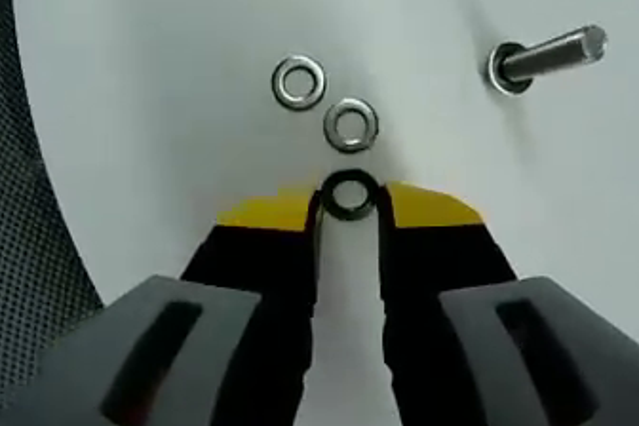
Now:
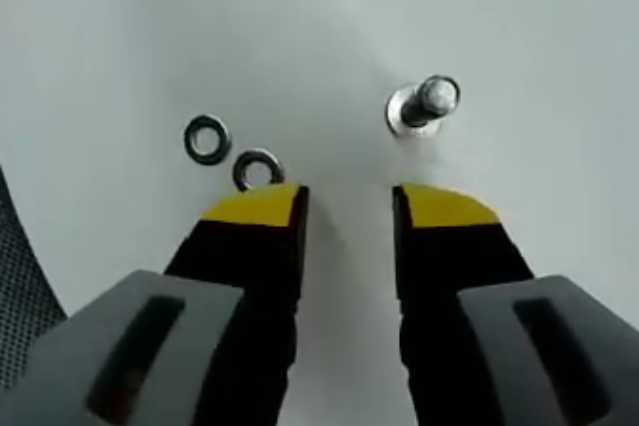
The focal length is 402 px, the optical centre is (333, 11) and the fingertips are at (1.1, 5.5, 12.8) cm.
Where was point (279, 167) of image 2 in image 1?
[374, 121]
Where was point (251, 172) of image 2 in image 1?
[344, 123]
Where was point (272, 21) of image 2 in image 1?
out of view
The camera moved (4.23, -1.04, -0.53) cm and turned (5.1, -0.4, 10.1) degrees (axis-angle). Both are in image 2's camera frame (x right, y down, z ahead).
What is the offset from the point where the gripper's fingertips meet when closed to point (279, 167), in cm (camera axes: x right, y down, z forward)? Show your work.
Match in image 1: (374, 121)
Lens distortion: small
Corrected for the turn = (374, 121) rotated by (-5.1, 0.4, -10.1) degrees = (400, 151)
Parallax in x = 400 - 279 = 121 px
Pixels from centre = 400 - 333 = 67 px
Depth = (focal length * move right - pixels from centre * move ahead) / parallax = (402 * 4.23 - 67 * (-0.53)) / 121 = (1700.46 - (-35.51)) / 121 = 1735.97 / 121 = 14.3 cm
Right of the camera: about -2.1 cm
Down from the camera: about 5.9 cm
From the fingertips = (right, down, depth) - fingertips = (-2.1, 5.9, 14.3) - (1.1, 5.5, 12.8) = (-3.2, 0.4, 1.5) cm
Between the fingers? no
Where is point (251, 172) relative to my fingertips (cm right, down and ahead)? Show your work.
Match in image 1: (344, 123)
Lens distortion: large, but it has little effect on this depth
Corrected for the turn = (344, 123) rotated by (-5.1, 0.4, -10.1) degrees = (370, 158)
Parallax in x = 370 - 251 = 119 px
Pixels from centre = 370 - 333 = 37 px
Depth = (focal length * move right - pixels from centre * move ahead) / parallax = (402 * 4.23 - 37 * (-0.53)) / 119 = (1700.46 - (-19.61)) / 119 = 1720.07 / 119 = 14.5 cm
Right of the camera: about -3.2 cm
Down from the camera: about 6.2 cm
From the fingertips = (right, down, depth) - fingertips = (-3.2, 6.2, 14.5) - (1.1, 5.5, 12.8) = (-4.3, 0.7, 1.7) cm
Between the fingers? no
